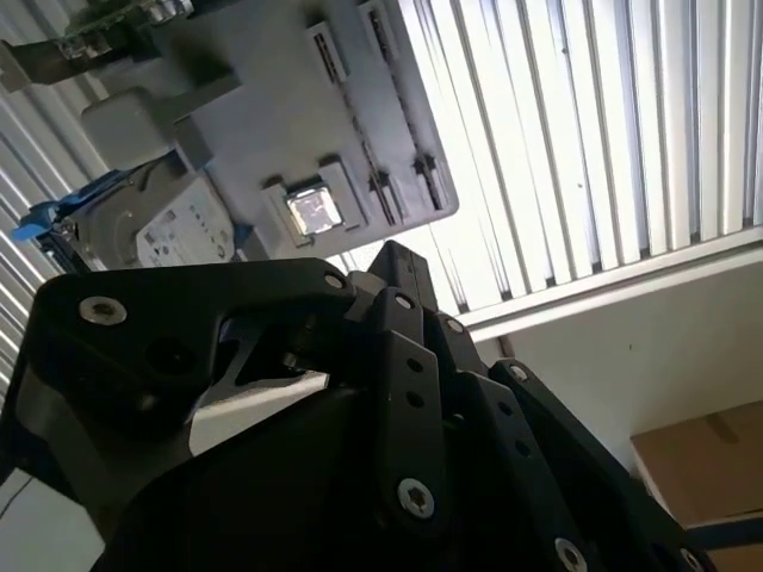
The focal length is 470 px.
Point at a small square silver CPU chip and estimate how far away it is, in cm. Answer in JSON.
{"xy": [314, 209], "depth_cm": 35.2}
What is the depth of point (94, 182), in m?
0.245
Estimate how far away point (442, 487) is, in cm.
6.7
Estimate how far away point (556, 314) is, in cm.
42.0
